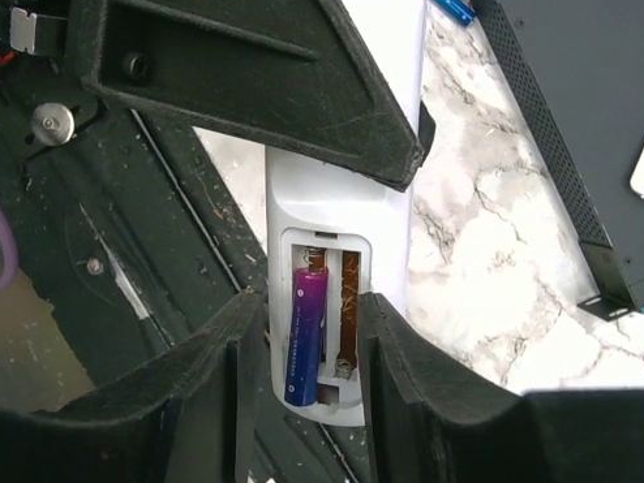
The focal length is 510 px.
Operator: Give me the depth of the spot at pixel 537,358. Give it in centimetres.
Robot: 35.4
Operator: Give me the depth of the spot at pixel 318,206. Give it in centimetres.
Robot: 14.5
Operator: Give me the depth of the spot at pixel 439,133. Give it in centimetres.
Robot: 34.1
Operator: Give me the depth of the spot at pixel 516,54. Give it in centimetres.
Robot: 29.9
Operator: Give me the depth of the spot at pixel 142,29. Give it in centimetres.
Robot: 12.6
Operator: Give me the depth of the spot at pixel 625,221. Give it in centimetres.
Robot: 29.9
